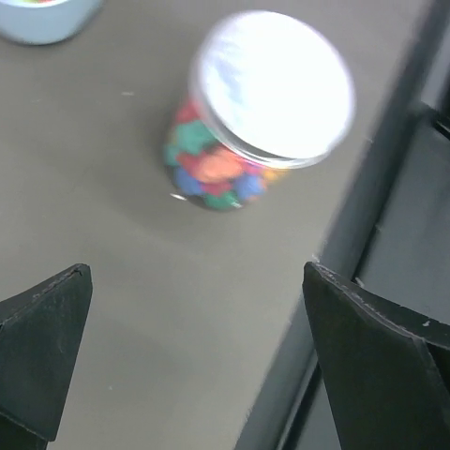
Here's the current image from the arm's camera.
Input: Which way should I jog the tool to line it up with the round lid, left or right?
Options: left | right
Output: right
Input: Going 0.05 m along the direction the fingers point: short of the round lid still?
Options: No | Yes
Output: Yes
